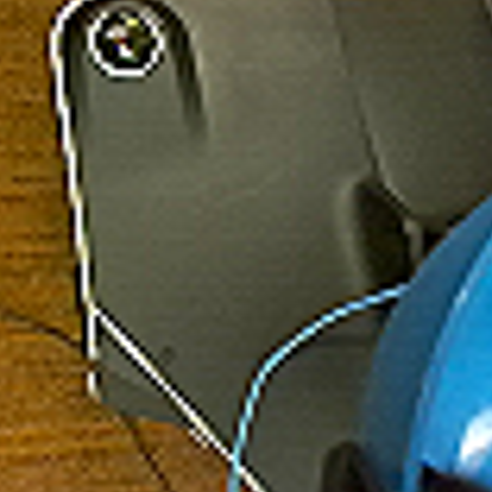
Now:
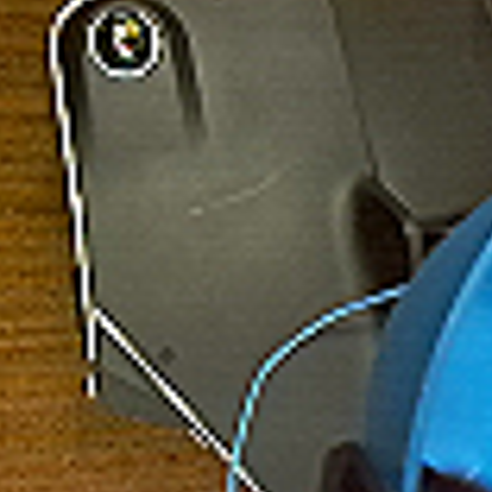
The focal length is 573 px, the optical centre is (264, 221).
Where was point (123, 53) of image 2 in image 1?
moved
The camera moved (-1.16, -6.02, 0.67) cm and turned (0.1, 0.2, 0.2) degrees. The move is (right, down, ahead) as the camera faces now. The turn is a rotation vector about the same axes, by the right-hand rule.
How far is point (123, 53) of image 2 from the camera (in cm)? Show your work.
In image 1: it moved, so can't triangulate
Depth ≈ 43.3 cm
